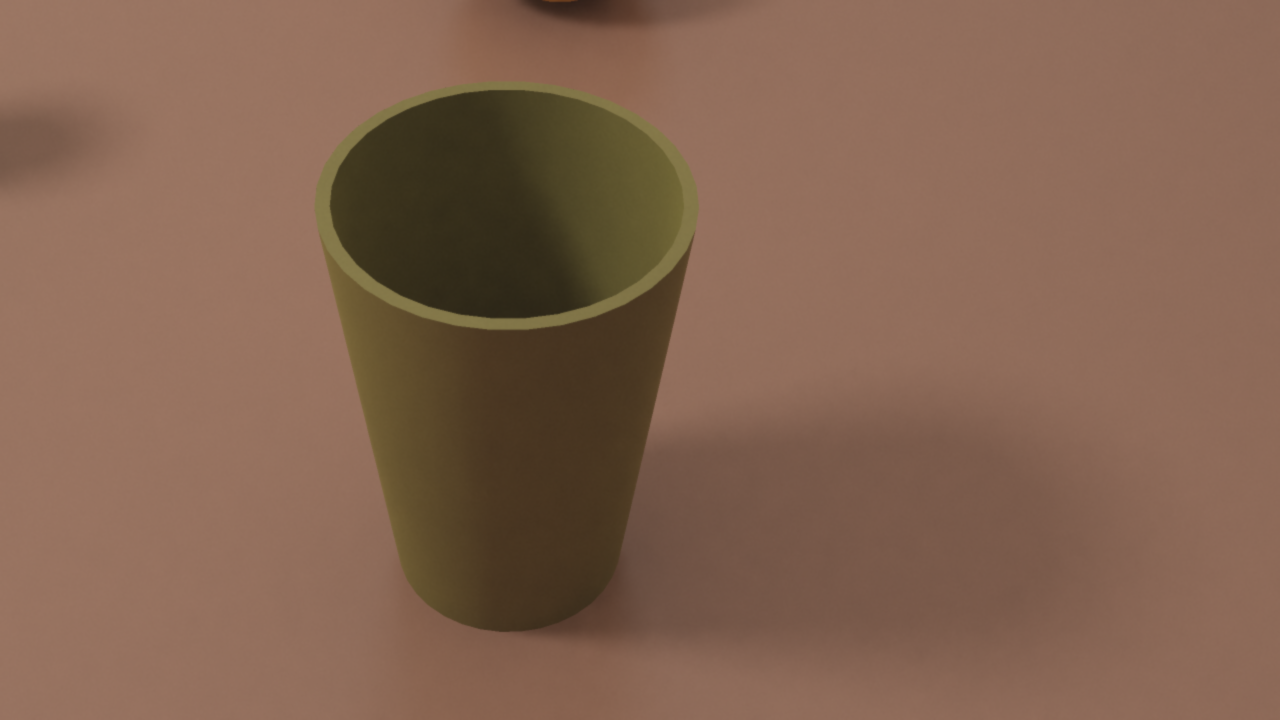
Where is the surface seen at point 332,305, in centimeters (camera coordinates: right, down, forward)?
(-8.4, -1.5, 49.9)

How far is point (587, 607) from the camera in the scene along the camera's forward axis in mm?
431

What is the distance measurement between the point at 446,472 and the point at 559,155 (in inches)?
2.94

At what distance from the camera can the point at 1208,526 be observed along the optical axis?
458 mm

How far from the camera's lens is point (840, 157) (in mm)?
555

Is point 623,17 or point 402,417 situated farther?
point 623,17

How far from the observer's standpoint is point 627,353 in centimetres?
36.0

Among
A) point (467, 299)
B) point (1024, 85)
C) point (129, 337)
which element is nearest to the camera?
point (467, 299)

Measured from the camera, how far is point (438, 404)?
1.184 ft

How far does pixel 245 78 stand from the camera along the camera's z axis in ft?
1.86

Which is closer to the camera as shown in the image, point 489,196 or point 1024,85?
point 489,196

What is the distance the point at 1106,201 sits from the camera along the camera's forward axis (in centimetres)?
54.6

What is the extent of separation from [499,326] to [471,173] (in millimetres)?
73

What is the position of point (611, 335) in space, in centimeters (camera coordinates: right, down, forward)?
(-0.5, -0.5, 35.1)

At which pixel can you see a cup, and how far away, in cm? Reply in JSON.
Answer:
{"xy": [507, 399], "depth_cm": 35.6}

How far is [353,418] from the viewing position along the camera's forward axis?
47.0cm

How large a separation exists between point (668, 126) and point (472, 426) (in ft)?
0.72

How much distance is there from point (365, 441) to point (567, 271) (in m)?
0.08
